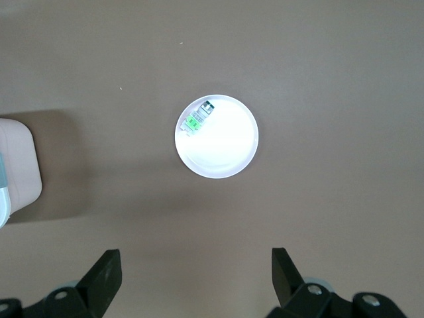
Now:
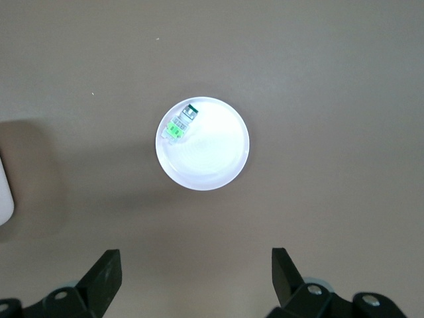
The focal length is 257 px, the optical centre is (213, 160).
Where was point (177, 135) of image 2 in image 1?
[195, 127]
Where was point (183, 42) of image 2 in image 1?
[203, 47]
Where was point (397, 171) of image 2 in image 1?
[389, 168]
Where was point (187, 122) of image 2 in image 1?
[204, 116]
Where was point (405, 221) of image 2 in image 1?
[396, 213]
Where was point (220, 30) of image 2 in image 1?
[237, 37]
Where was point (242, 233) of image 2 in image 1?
[249, 220]
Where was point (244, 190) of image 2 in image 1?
[252, 180]
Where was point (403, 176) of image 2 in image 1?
[394, 172]
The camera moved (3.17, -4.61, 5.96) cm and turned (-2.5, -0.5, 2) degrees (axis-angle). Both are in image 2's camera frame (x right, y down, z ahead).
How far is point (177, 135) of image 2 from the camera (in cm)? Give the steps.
In image 1: (195, 127)
Lens distortion: small
Corrected for the turn = (195, 127) rotated by (2.5, 0.5, -2) degrees = (196, 116)
Shift in x = 196 - 177 = 19 px
Pixels from centre = 196 - 213 = -17 px
Depth = (focal length * move right - pixels from centre * move ahead) / shift = (257 * 3.17 - (-17) * 5.96) / 19 = (814.69 - (-101.32)) / 19 = 916.01 / 19 = 48.2 cm
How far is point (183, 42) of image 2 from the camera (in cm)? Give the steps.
In image 1: (203, 47)
Lens distortion: small
Corrected for the turn = (203, 47) rotated by (2.5, 0.5, -2) degrees = (201, 34)
Shift in x = 201 - 183 = 18 px
Pixels from centre = 201 - 213 = -12 px
Depth = (focal length * move right - pixels from centre * move ahead) / shift = (257 * 3.17 - (-12) * 5.96) / 18 = (814.69 - (-71.52)) / 18 = 886.21 / 18 = 49.2 cm
